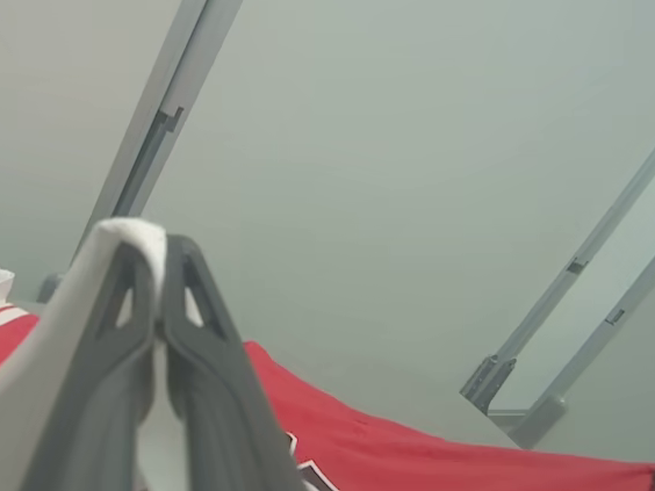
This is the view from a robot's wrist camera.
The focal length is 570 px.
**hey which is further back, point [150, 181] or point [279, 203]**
Point [279, 203].

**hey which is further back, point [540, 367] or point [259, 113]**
Point [540, 367].

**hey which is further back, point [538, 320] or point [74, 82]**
Point [538, 320].

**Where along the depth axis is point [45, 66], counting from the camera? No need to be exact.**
22in.

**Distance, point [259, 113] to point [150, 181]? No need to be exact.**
7in.

